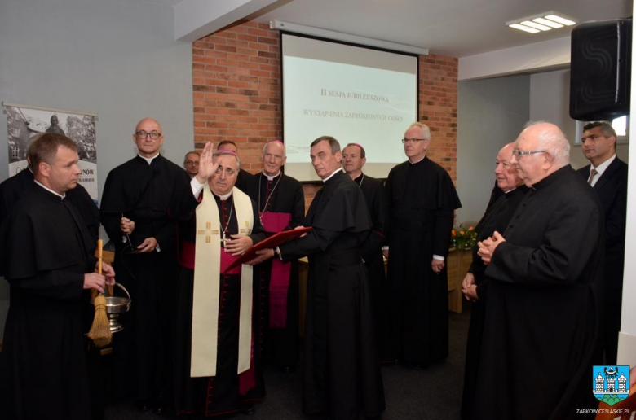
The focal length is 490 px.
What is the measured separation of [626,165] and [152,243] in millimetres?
3510

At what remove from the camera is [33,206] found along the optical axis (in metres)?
2.37

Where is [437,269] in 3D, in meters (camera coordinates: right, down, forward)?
(1.02, 0.51, 4.14)

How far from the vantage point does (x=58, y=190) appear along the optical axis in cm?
249

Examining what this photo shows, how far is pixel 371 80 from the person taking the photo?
6684 millimetres

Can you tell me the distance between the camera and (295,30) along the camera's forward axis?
5.80 meters

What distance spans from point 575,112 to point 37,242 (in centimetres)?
284

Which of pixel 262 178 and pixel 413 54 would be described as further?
pixel 413 54

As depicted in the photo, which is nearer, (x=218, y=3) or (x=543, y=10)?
(x=218, y=3)

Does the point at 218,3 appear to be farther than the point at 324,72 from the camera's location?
No

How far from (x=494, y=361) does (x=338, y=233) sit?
1174 millimetres

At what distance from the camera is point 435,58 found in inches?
296

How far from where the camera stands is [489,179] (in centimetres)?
848

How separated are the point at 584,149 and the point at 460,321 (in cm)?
246

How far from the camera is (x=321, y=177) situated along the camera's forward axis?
3.30 m

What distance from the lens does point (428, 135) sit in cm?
424

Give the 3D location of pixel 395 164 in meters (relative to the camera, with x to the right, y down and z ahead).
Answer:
(1.12, -0.67, 7.07)

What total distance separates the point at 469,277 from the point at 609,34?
154 centimetres

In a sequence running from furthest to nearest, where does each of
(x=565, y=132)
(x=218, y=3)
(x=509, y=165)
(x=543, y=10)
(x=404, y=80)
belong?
1. (x=565, y=132)
2. (x=404, y=80)
3. (x=543, y=10)
4. (x=218, y=3)
5. (x=509, y=165)

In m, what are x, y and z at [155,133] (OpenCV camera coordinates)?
(-1.19, -0.56, 3.55)

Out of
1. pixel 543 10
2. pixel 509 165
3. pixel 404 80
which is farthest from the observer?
pixel 404 80

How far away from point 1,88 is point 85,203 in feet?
4.79

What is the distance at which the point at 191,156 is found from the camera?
4.84 m
